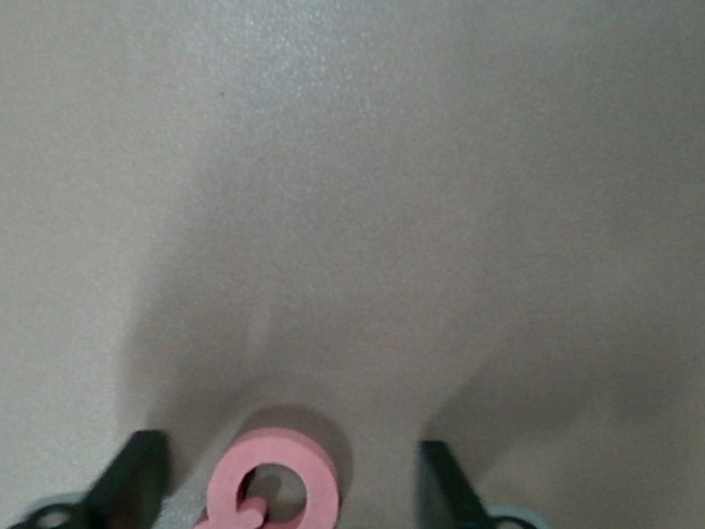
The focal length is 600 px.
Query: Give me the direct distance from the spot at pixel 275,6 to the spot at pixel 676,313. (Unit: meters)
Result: About 0.122 m.
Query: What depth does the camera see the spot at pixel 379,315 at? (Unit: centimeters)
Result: 14.7 cm.
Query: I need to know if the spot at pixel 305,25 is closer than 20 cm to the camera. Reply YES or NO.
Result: YES
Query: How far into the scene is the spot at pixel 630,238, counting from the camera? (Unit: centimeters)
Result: Maybe 14.5 cm.
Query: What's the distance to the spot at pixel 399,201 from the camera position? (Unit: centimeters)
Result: 14.5 cm or so.
